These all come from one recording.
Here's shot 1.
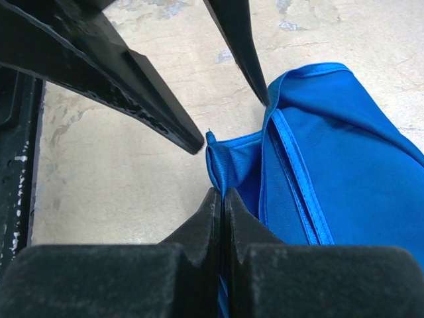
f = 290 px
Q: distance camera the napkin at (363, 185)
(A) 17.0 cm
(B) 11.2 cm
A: A
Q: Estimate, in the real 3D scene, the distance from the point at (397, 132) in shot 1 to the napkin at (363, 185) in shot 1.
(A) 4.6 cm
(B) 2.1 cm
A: A
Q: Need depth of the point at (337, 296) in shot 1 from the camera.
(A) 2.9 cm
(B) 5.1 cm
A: A
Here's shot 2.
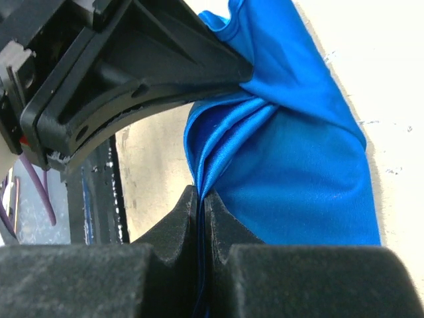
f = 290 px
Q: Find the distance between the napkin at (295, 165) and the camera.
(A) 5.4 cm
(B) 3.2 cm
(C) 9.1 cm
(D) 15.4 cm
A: D
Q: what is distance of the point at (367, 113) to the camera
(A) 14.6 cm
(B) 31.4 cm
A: A
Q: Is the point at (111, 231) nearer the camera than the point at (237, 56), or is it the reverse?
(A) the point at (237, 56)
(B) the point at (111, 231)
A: A
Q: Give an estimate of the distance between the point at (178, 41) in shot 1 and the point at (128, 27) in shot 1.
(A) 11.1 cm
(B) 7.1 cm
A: B
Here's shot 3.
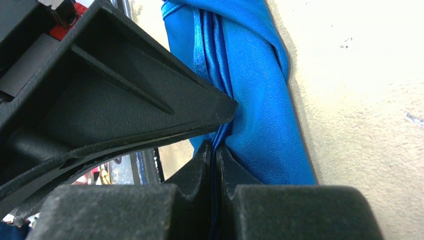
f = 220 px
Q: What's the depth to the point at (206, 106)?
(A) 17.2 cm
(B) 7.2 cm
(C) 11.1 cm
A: C
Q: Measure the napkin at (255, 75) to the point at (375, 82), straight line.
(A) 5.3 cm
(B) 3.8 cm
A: A
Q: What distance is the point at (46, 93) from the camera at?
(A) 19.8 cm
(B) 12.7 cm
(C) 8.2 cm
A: C
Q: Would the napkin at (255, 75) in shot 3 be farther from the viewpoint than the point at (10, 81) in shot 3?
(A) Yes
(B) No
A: A
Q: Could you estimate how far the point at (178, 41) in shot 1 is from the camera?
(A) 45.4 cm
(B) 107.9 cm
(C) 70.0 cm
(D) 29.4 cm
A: D
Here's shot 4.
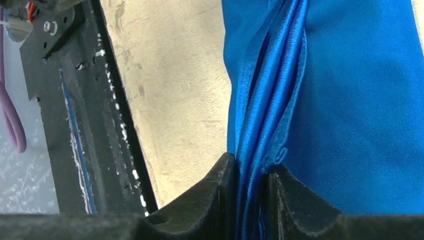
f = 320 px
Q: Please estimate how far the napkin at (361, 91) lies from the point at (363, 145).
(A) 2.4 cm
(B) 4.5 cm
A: A
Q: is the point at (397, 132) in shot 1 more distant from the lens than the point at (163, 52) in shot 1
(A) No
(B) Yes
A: A
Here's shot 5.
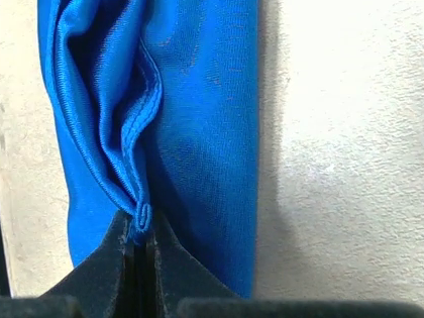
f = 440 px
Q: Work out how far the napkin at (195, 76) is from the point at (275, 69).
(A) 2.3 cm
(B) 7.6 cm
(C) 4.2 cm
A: A
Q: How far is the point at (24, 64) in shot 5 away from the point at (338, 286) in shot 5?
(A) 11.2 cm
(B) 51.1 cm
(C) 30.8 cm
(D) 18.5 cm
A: D
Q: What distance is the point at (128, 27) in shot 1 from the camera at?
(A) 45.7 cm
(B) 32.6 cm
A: B
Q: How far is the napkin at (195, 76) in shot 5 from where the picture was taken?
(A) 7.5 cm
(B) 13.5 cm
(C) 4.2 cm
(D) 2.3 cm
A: B
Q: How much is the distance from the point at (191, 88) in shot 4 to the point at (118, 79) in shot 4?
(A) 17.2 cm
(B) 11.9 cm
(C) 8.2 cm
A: C
